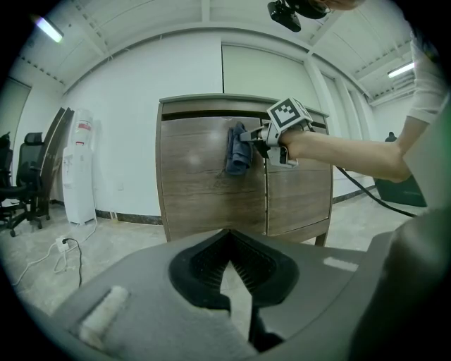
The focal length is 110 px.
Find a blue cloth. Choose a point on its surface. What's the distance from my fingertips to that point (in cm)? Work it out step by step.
Where the fingertips would meet: at (233, 227), depth ≈ 11.0 cm
Blue cloth: at (238, 151), depth ≈ 30.7 cm
Ahead = object depth - fingertip depth = 30.7 - 11.0 = 19.7 cm
Right of the fingertips ≈ 3.0 cm
Down from the fingertips ≈ -13.6 cm
Total distance = √(ahead² + right² + down²) = √(19.7² + 3.0² + (-13.6)²) = 24.1 cm
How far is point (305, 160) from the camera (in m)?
0.37
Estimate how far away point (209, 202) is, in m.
0.35
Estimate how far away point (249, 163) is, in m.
0.32
